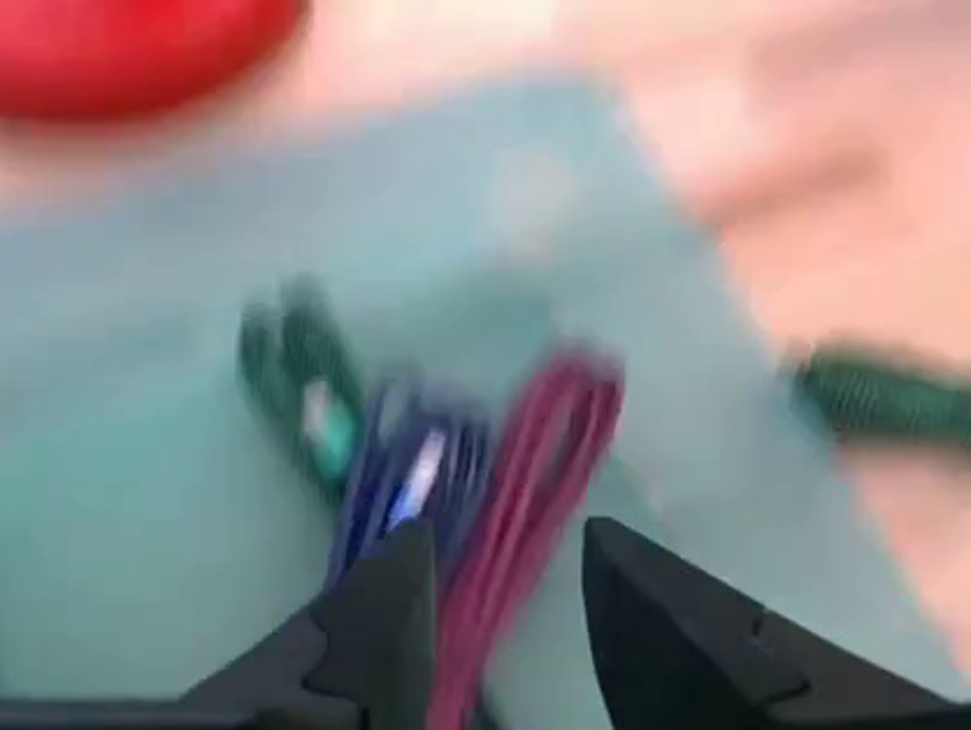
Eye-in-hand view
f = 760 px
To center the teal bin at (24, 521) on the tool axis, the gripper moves 11.9 cm left and 3.4 cm down.
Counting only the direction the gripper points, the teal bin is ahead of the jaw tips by 7.7 cm.
